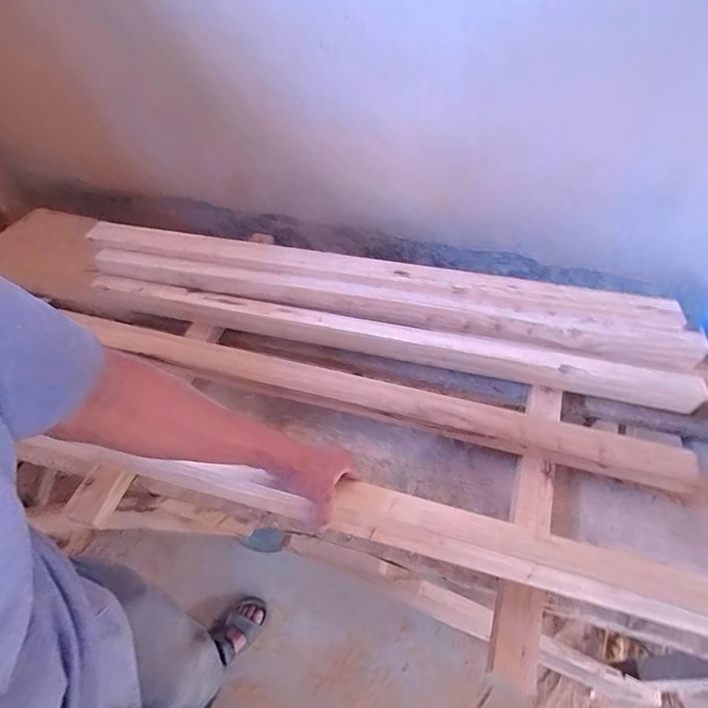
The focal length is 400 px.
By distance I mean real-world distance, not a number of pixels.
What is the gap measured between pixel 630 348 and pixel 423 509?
0.518m

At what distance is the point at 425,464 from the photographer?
697mm

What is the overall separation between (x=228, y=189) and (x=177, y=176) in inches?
5.81

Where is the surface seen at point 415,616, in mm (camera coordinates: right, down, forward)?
(172, 737, 1128)

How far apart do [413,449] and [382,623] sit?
0.714 meters

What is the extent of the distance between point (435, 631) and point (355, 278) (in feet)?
3.220

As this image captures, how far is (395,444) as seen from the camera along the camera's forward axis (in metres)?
0.723

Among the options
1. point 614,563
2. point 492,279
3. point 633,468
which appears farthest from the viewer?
point 492,279

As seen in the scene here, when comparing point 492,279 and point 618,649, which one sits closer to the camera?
point 492,279

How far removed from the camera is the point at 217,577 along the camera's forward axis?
1182 millimetres

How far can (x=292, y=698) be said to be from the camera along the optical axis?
3.358 ft

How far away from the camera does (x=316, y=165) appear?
104.1 cm

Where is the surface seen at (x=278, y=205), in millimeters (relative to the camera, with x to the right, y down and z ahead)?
(-218, -429, 1159)

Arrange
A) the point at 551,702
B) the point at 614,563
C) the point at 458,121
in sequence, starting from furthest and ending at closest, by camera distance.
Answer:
1. the point at 551,702
2. the point at 458,121
3. the point at 614,563

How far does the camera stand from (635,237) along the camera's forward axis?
89.6cm

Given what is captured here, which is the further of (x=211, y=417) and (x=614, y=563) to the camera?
(x=614, y=563)

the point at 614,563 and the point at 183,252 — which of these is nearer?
the point at 614,563

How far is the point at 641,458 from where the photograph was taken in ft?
2.064

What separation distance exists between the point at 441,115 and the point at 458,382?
50.1cm

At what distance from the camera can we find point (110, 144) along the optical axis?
1.109 m

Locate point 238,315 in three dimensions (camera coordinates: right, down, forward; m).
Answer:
(-0.234, -0.078, 0.810)

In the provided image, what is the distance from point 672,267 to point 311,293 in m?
0.852

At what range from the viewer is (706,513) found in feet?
2.151
